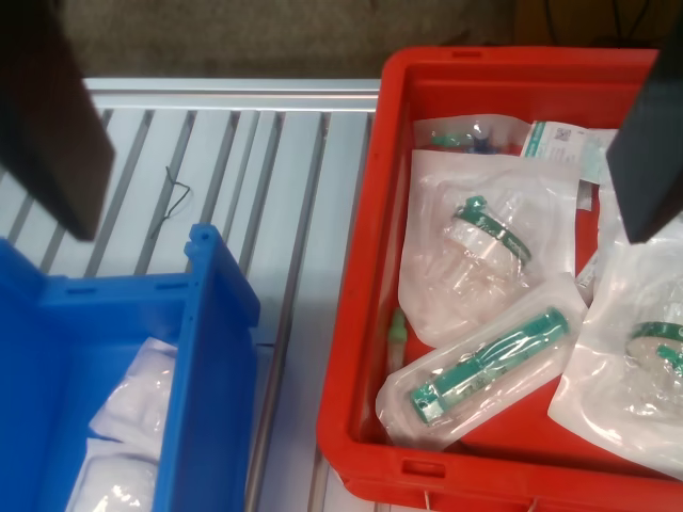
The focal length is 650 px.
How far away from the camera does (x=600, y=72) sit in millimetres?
433

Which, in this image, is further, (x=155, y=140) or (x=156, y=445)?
(x=155, y=140)

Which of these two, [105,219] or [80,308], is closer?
[80,308]

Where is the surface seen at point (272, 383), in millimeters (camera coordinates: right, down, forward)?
(-46, 90, 434)

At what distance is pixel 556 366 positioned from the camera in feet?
1.298

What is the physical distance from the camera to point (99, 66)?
216.6cm

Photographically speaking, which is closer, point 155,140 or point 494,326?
point 494,326

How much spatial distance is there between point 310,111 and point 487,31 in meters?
1.449

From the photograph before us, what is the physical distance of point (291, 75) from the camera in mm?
1928

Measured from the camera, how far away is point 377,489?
0.352m

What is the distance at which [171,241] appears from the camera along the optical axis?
0.506 metres

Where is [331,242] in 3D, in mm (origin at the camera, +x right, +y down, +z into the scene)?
(-8, -5, 484)

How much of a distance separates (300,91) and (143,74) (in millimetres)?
1712

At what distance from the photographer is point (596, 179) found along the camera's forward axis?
0.454 meters

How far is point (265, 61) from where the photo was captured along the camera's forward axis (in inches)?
77.43

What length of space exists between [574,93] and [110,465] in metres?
0.383

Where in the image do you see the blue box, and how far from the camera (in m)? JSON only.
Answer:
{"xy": [220, 308], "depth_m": 0.373}

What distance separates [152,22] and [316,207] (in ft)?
5.974
